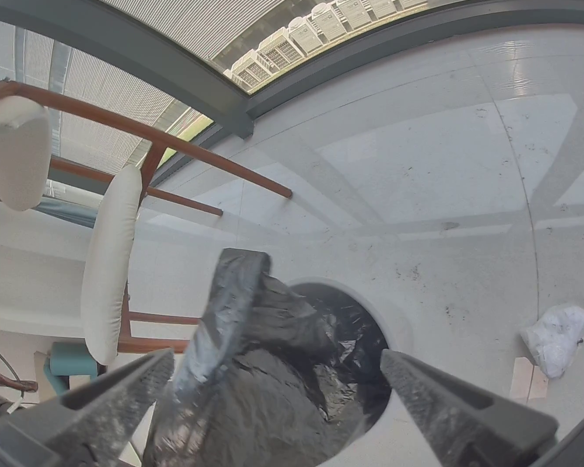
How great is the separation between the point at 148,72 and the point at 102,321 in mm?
721

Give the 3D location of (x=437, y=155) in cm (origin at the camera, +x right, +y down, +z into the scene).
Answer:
(31.8, -17.1, 43.4)

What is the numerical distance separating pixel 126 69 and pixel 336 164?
2.355 feet

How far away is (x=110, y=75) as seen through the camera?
62.3 cm

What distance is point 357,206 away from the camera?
530 mm

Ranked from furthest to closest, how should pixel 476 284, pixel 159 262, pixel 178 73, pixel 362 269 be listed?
pixel 159 262, pixel 178 73, pixel 362 269, pixel 476 284

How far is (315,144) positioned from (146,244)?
1.353 metres

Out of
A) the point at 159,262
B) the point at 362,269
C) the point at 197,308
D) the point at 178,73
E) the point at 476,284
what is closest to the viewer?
the point at 476,284

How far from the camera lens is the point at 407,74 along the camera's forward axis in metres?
0.510

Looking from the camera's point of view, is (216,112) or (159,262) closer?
(216,112)

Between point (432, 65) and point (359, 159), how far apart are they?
0.342 m

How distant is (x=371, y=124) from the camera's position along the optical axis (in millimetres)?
551

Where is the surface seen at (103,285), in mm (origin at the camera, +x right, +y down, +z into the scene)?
(-273, 73, 260)

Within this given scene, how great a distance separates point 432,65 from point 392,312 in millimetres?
634

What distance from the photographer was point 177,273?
3.282ft

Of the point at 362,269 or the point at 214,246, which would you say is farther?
the point at 214,246

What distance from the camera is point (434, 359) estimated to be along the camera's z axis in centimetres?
35.1

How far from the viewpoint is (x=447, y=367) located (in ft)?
1.086

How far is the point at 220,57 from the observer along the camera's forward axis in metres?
0.676

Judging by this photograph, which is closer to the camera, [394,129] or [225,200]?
[394,129]

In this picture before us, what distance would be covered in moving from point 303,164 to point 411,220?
0.354m

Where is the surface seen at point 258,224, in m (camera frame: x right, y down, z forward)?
(-0.108, -0.028, 0.724)

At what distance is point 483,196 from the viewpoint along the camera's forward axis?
1.187 ft
